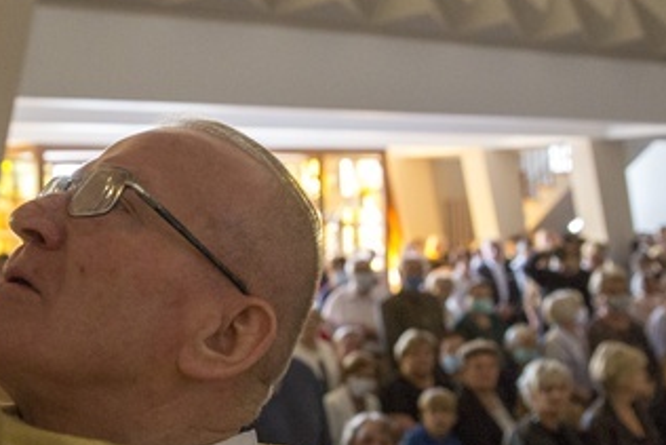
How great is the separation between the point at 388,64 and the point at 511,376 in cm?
388

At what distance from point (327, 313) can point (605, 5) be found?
4344mm

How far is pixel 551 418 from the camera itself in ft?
18.0

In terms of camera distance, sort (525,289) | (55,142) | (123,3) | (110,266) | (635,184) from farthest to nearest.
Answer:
(635,184) > (55,142) > (525,289) > (123,3) > (110,266)

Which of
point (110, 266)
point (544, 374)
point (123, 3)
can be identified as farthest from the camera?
point (123, 3)

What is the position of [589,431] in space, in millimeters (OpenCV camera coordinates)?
(1130, 932, 5814)

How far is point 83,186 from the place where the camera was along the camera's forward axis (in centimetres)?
146

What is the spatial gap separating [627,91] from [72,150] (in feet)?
20.4

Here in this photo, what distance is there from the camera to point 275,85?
30.6 ft

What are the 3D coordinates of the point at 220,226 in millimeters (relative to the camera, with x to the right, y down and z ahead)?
(-135, 5, 1488)

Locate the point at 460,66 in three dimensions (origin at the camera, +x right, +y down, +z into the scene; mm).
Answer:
(1082, -1350, 10961)

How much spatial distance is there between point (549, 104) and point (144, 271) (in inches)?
421

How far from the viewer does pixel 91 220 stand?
1443 millimetres

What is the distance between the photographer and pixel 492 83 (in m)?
11.2

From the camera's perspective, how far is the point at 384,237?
61.9 feet

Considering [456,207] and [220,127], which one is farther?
[456,207]

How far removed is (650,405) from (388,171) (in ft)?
42.4

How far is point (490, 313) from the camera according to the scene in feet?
28.8

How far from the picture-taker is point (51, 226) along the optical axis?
1433 millimetres

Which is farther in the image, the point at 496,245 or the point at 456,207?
the point at 456,207

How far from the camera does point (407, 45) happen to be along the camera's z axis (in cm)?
1050

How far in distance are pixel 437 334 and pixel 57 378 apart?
7159 mm

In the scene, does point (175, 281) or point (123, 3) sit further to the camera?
point (123, 3)
